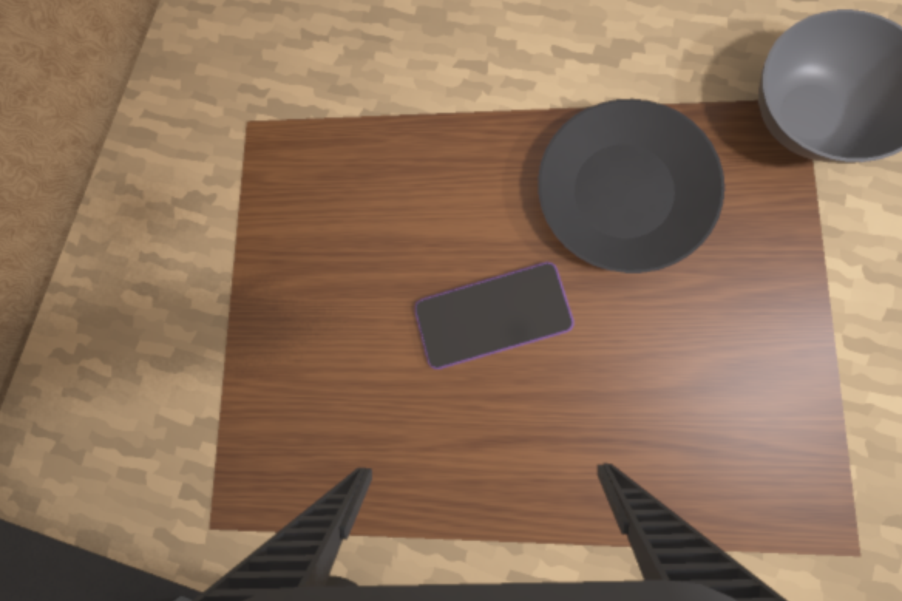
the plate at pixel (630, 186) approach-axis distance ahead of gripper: 11.4 inches
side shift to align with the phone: right 0.3 inches
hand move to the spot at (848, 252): right 13.8 inches / up 1.7 inches / forward 10.1 inches
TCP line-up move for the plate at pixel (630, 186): right 5.8 inches / up 4.2 inches
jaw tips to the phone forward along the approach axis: 10.1 inches
